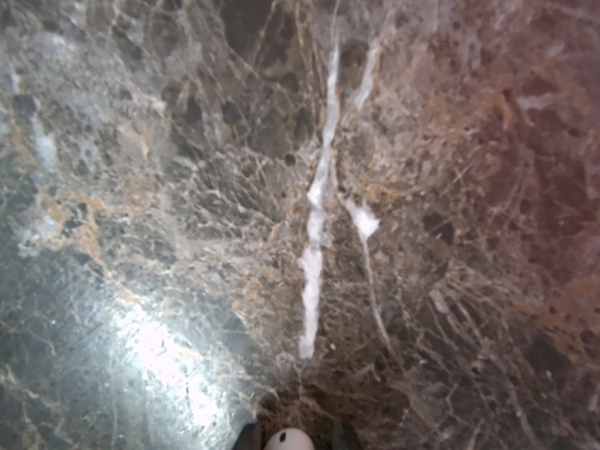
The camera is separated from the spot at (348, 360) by 9.3 centimetres.
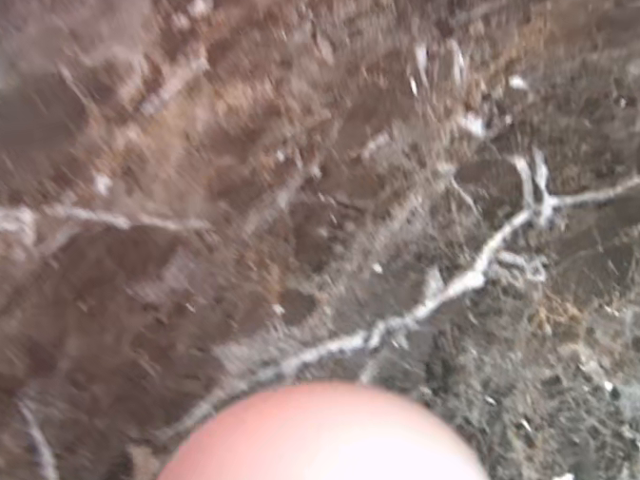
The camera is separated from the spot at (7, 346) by 30.1 centimetres.
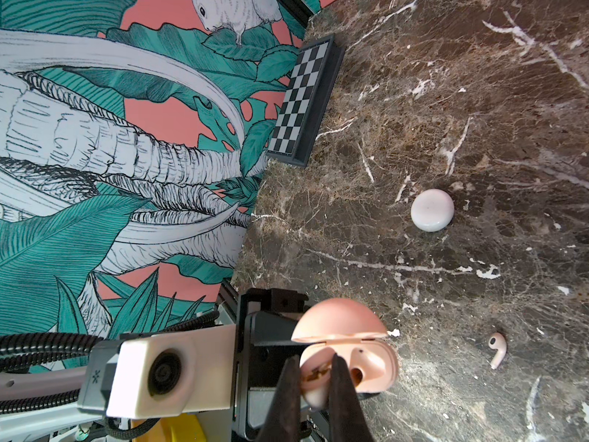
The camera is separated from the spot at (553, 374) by 19.4 centimetres.
